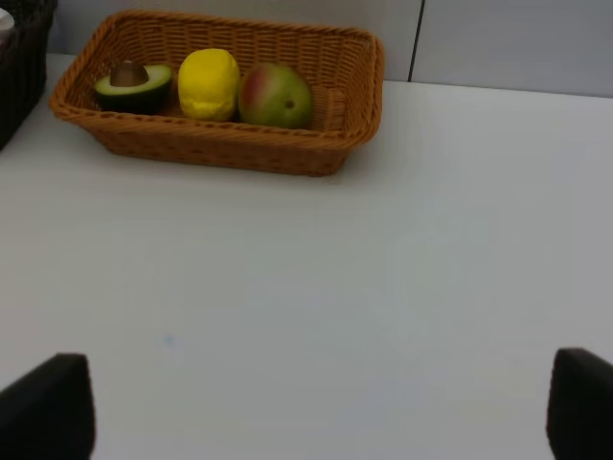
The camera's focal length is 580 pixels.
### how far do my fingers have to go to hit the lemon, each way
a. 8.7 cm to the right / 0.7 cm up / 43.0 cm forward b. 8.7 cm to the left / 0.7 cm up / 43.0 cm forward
b

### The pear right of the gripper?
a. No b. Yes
a

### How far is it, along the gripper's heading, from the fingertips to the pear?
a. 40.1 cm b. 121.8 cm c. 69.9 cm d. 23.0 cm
a

